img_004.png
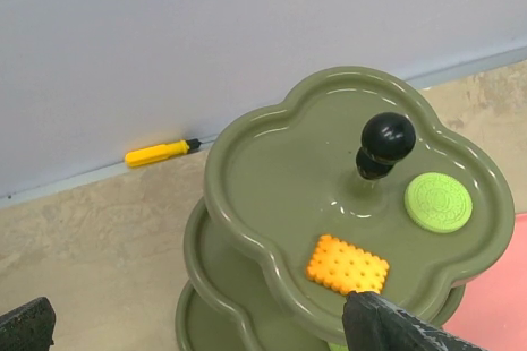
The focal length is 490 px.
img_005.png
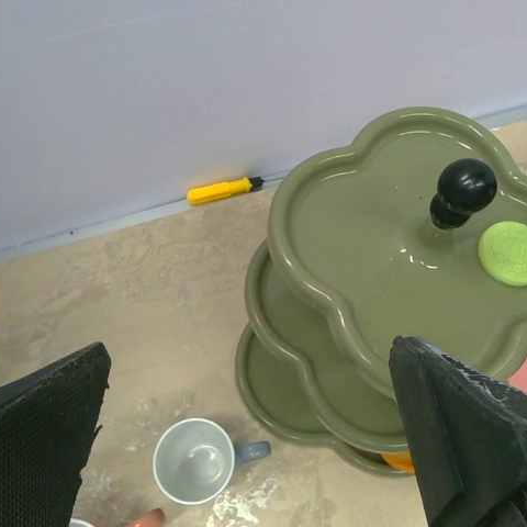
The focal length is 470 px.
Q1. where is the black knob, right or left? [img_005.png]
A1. right

